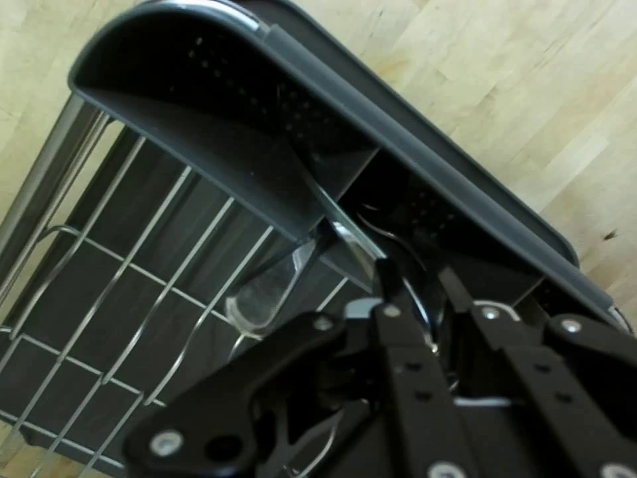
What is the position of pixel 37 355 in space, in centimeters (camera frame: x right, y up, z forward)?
(-19.7, -8.2, 34.3)

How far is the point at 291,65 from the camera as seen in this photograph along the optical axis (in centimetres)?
17.3

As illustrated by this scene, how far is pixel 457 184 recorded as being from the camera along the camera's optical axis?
20.2cm

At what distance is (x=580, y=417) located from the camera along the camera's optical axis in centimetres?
8.1

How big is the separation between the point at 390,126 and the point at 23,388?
330 mm

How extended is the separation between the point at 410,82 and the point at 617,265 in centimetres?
22.7

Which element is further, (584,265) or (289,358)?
(584,265)

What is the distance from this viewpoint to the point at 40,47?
0.310 m

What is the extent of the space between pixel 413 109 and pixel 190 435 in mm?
236

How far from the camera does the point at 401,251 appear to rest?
24.5 cm

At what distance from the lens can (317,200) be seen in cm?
20.8

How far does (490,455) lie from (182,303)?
277mm

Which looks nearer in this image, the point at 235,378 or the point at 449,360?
the point at 235,378

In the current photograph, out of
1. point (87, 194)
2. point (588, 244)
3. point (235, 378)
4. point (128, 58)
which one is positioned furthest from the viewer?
point (588, 244)

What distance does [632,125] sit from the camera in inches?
13.61

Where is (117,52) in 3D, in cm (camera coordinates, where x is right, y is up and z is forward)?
(-7.3, 6.8, 17.8)

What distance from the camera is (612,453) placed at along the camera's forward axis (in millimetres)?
72
